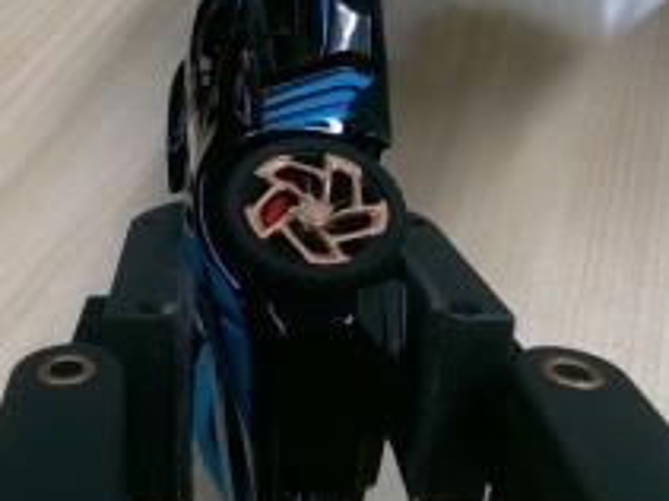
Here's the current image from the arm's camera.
Operator: Point (493, 49) — depth, in cm?
Robot: 20.2 cm.
Operator: the depth at point (226, 201), in cm?
Robot: 7.8 cm.
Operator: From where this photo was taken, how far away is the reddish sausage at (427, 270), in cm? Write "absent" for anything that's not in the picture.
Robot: absent
